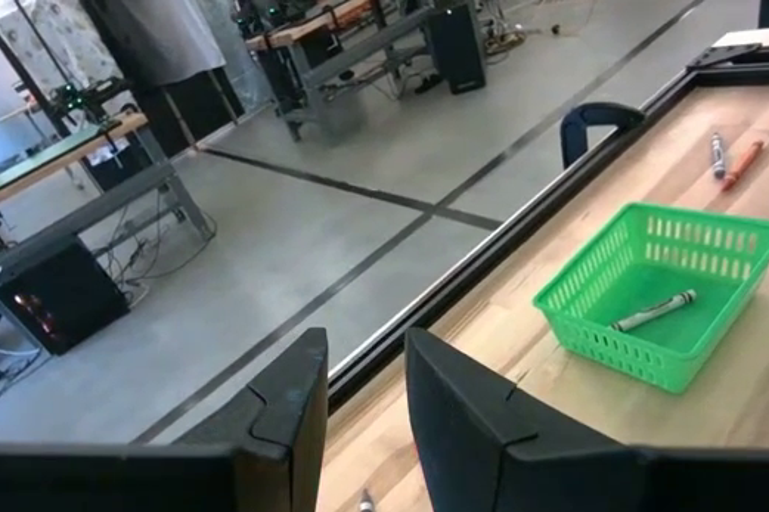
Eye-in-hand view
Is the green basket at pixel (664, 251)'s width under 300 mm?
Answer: yes
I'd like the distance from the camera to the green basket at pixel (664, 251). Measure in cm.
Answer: approx. 41.1 cm
